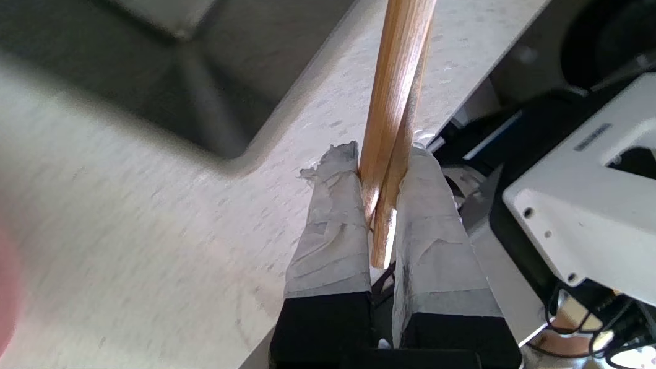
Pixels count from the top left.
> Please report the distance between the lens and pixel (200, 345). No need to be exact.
29 centimetres.
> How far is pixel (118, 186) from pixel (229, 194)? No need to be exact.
6 centimetres.
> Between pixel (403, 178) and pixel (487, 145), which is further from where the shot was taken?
Pixel (487, 145).
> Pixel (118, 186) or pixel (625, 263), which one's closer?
Pixel (118, 186).
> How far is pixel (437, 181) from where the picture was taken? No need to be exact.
10 centimetres.
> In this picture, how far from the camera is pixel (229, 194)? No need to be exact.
24 centimetres.
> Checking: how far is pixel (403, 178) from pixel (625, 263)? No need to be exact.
31 centimetres.
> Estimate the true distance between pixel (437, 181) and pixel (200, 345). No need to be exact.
25 centimetres.
